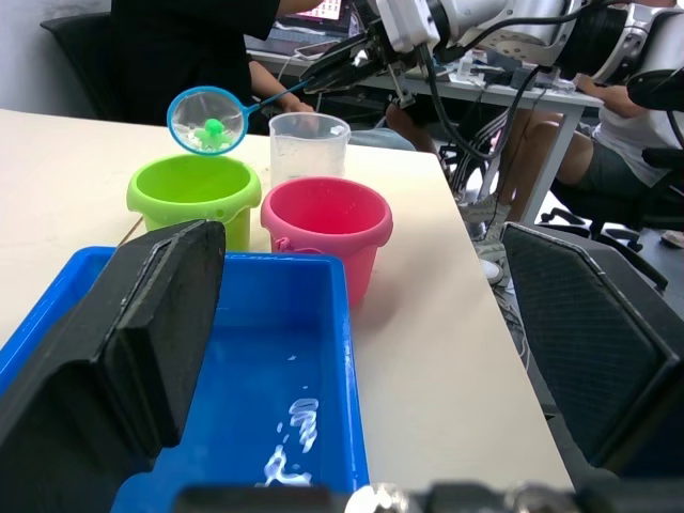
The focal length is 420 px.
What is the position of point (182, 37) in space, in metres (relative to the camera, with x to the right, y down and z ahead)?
(-0.335, -0.467, 0.887)

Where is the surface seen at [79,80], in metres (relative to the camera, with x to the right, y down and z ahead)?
(-0.506, -0.342, 0.807)

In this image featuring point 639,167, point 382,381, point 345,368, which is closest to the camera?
point 345,368

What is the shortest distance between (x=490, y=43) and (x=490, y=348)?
0.276 meters

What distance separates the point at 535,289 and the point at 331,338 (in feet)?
0.593

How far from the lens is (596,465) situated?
0.068 meters

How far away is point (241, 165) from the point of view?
380 mm

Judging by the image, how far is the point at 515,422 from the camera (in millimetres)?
282

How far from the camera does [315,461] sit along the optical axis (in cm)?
23.9

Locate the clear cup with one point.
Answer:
(308,145)

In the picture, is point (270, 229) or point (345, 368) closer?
point (345, 368)

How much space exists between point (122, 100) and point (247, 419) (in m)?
0.874

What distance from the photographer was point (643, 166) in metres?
1.207

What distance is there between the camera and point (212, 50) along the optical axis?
937mm

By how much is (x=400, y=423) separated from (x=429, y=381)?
0.153ft

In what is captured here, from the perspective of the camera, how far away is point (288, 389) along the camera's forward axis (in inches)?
10.90

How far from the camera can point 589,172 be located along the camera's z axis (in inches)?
49.06

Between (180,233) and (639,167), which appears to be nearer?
(180,233)
